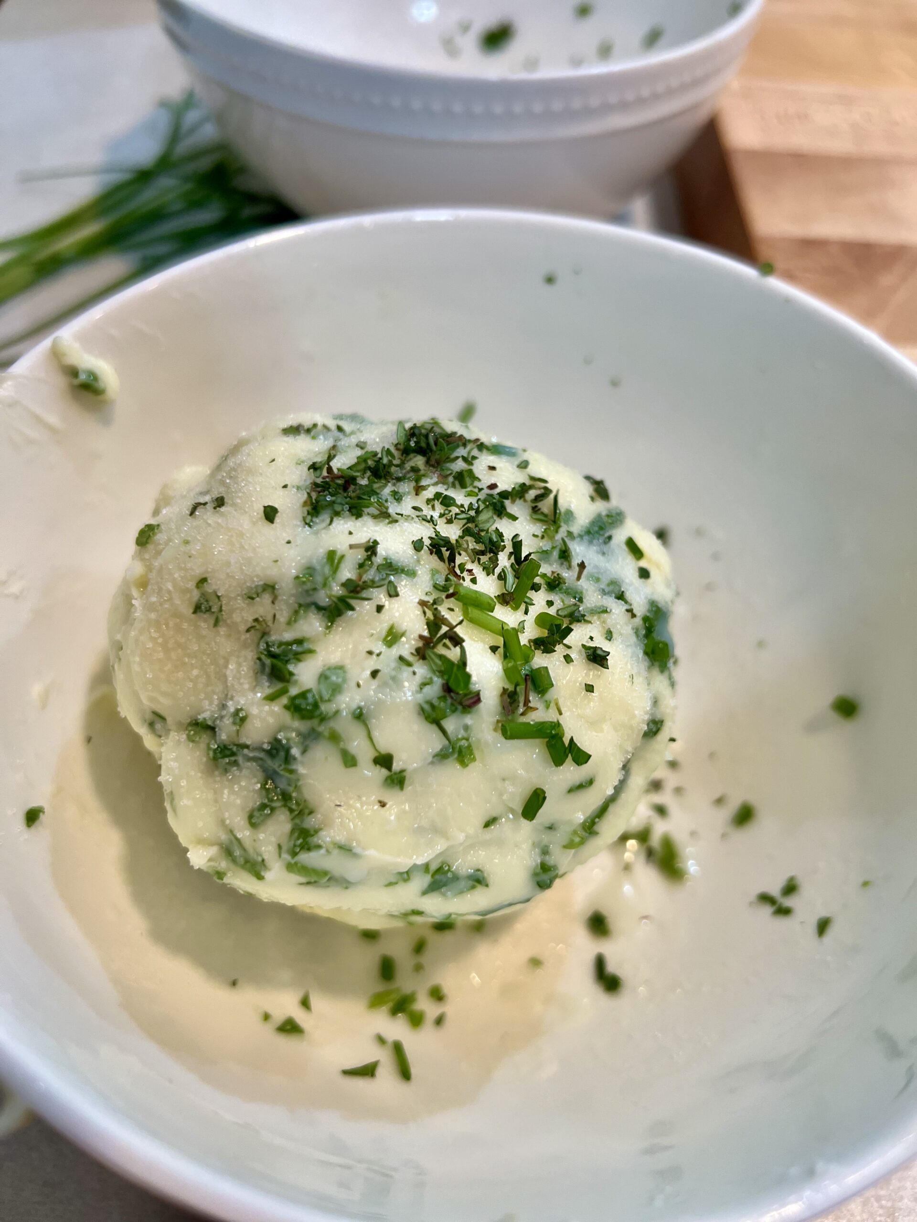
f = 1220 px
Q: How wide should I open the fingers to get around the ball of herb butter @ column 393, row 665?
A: approximately 0.090m
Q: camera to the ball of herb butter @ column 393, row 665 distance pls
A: approximately 0.183m
